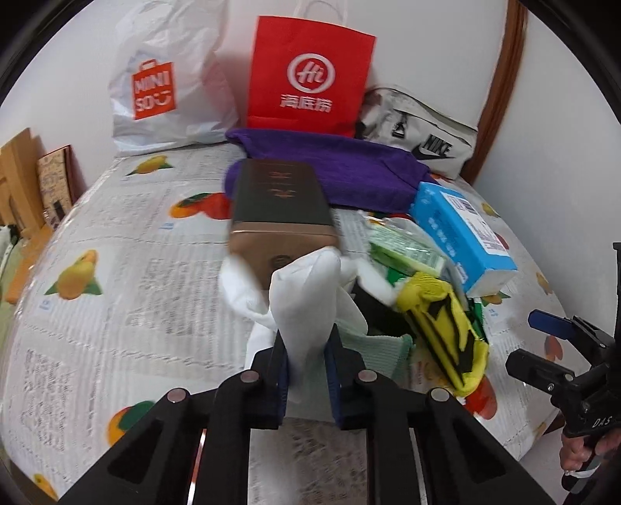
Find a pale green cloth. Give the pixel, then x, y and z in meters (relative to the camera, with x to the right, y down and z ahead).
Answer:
(372, 345), at (0.037, 0.043, 0.127)

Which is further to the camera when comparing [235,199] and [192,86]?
[192,86]

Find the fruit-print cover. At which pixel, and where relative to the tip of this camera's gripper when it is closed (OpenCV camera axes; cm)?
(117,241), offset (-20.5, -6.5, 6.7)

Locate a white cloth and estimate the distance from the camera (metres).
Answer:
(306,304), 0.096 metres

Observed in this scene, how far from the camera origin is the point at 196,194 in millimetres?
270

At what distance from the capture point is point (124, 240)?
7.90 inches

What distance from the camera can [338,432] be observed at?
5.12 inches

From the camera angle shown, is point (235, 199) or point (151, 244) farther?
point (151, 244)

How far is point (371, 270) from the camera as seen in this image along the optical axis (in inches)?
7.14

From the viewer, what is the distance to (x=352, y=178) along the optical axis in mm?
358

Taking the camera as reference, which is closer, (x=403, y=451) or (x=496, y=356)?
(x=403, y=451)

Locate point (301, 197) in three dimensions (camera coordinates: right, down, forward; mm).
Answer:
(-4, -59, 188)

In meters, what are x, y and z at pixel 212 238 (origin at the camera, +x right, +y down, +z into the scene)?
(-0.095, -0.032, 0.226)

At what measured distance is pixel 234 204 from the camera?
174 millimetres

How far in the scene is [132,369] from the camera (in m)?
0.13

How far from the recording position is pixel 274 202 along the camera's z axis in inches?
6.95

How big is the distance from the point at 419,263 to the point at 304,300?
0.434ft

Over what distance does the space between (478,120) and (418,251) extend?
77.4cm

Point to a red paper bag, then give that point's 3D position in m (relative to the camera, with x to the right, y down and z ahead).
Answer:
(310,73), at (0.008, -0.369, 0.336)

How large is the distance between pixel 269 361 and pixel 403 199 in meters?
0.29

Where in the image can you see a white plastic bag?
[163, 77]

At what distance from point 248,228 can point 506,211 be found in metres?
0.80
